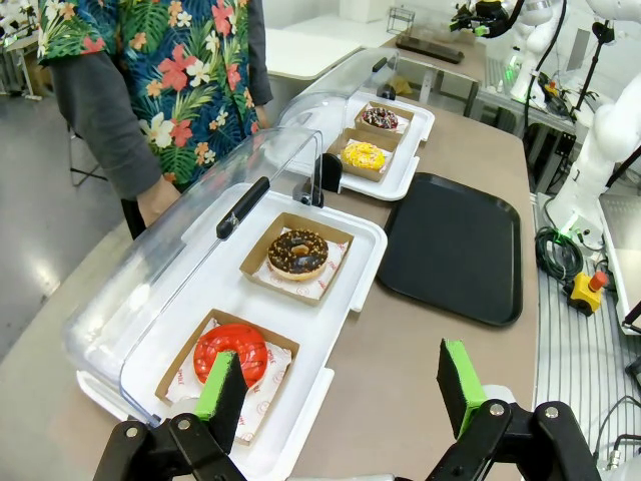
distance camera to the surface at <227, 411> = 4.4 inches
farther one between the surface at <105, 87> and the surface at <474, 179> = The surface at <474, 179>
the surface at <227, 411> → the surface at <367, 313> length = 16.7 inches
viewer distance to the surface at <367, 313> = 20.6 inches
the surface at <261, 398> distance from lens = 16.4 inches
